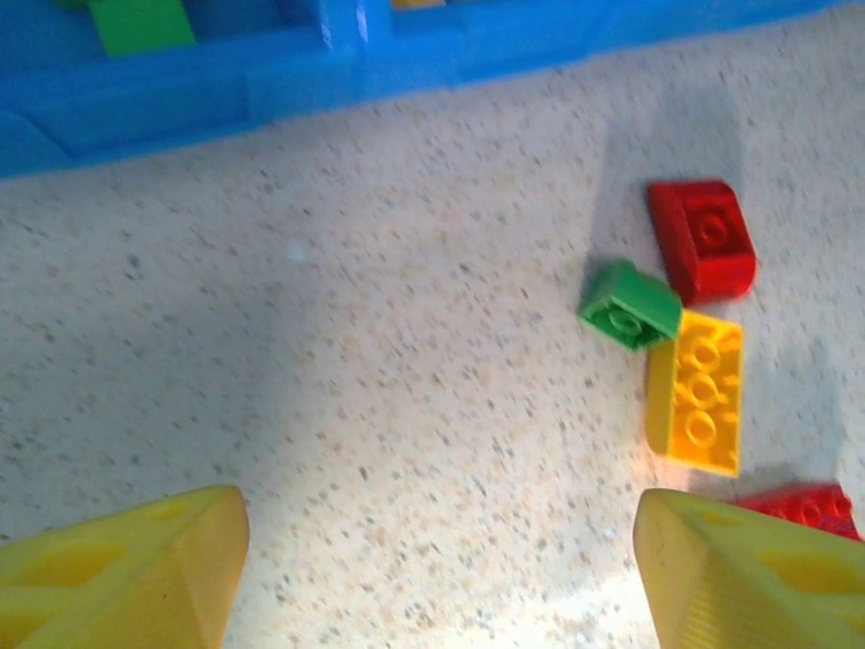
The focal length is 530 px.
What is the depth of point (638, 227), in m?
0.256
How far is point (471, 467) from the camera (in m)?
0.213
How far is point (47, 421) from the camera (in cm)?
19.0
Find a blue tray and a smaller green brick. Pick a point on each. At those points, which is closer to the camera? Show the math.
Blue tray: pixel (268, 60), depth ≈ 17.8 cm
Smaller green brick: pixel (631, 304), depth ≈ 21.3 cm
Comparison: 17.8 < 21.3
Closer: blue tray
